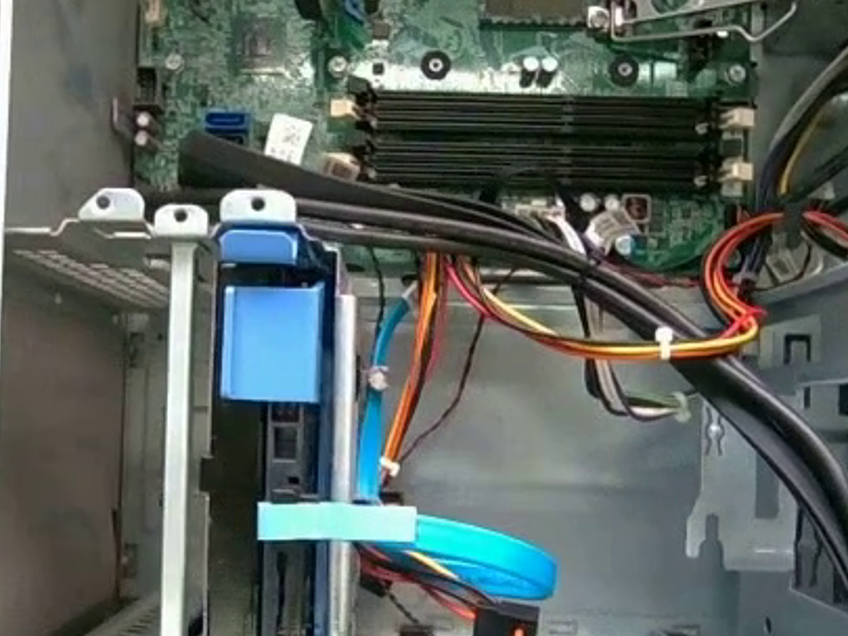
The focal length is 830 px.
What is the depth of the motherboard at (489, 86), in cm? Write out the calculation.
True size ≈ 24.7 cm
Endpoints: (137, 86), (752, 86)
Apparent size = 752 − 137 = 615 px
Distance = focal length × true size ÷ apparent size = 830 × 24.7 ÷ 615 = 33.3 cm
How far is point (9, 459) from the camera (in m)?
0.242
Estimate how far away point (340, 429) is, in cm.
20.3
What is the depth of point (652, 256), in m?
0.329
